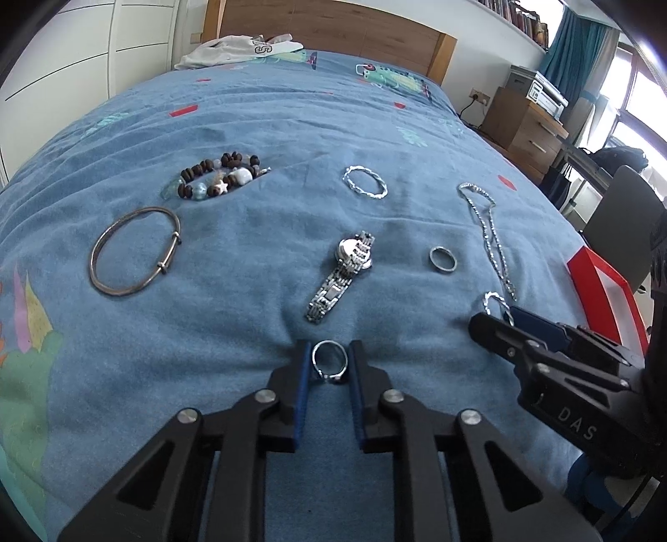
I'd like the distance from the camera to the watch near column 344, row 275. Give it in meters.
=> I'd say 0.137 metres.
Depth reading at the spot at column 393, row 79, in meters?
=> About 0.886 metres.
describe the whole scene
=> It's a bedroom seen from above the foot of a bed with a blue patterned cover and a wooden headboard. Rings, bracelets, a silver watch and a chain are spread out on the cover, with one ring between the jaws of a black gripper and a second gripper at the right. Behind are white paneled doors on the left and a wooden cabinet with a printer-like machine, a chair and a curtained window on the right.
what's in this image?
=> A robot gripper holds a small silver ring over a blue-covered bed with bracelets, a watch and other jewelry laid out on it.
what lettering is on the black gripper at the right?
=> DAS
